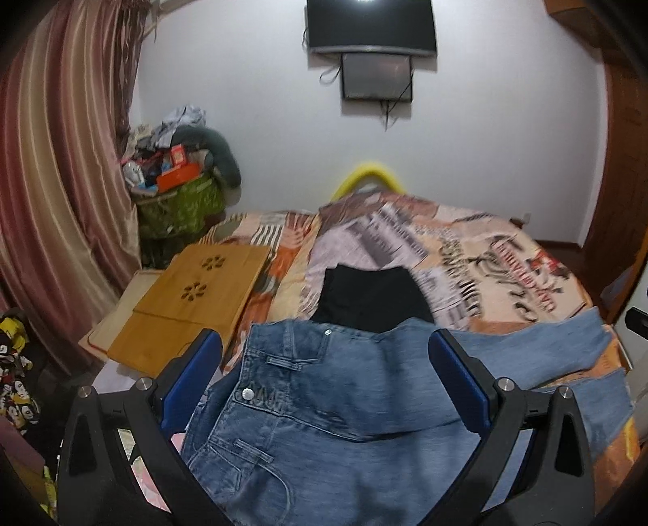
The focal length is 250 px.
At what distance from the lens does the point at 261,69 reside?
113.6 cm

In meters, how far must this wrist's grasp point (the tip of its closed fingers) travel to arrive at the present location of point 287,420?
0.228

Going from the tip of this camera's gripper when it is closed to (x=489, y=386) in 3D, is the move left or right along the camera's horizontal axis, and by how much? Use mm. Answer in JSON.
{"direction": "right", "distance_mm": 60}

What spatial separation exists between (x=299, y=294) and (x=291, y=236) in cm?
43.8

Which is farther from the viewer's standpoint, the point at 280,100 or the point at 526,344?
the point at 280,100

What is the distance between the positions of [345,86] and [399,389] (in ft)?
4.592

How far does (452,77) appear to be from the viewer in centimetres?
103.3

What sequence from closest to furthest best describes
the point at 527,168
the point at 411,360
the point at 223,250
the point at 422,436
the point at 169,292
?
the point at 422,436 < the point at 411,360 < the point at 169,292 < the point at 223,250 < the point at 527,168

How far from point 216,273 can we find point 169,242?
1045 mm

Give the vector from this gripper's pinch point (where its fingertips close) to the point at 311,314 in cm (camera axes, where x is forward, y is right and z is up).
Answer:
(33.5, -2.7, -6.7)

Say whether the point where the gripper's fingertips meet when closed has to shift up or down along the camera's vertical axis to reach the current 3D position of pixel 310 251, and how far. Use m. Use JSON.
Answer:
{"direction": "up", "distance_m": 0.060}

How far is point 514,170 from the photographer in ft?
4.191

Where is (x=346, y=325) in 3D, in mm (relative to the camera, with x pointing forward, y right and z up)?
(435, 37, -116)

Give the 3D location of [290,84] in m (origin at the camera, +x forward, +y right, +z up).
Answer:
(1.186, -0.205, 1.041)

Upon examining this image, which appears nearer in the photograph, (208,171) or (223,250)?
(223,250)

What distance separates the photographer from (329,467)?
0.704ft

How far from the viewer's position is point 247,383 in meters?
0.288

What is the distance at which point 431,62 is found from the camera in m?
1.006

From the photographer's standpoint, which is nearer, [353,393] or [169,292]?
[353,393]

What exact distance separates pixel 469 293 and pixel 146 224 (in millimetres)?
1652

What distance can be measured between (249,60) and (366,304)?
5.084ft

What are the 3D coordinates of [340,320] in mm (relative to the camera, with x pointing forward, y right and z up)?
(442, 26, -108)

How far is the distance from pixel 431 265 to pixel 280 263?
19.21 inches

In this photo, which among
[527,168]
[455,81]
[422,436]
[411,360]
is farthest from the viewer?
[527,168]

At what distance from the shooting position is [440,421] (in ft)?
0.770

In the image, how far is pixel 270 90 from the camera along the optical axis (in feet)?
3.972

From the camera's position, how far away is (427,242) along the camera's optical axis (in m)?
0.636
